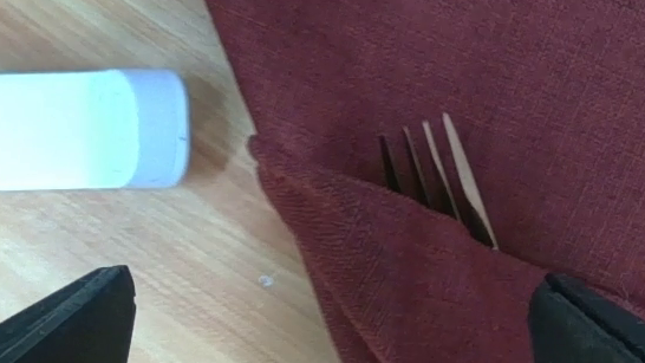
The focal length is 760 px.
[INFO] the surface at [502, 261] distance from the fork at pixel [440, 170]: 2.9 cm.
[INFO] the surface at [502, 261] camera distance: 20.1 cm.
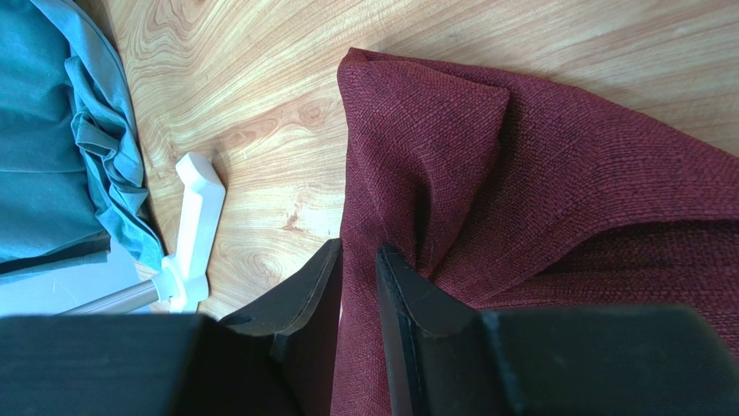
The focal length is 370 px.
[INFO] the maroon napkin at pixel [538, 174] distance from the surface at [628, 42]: 3.8 cm.
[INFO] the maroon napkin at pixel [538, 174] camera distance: 10.6 cm.
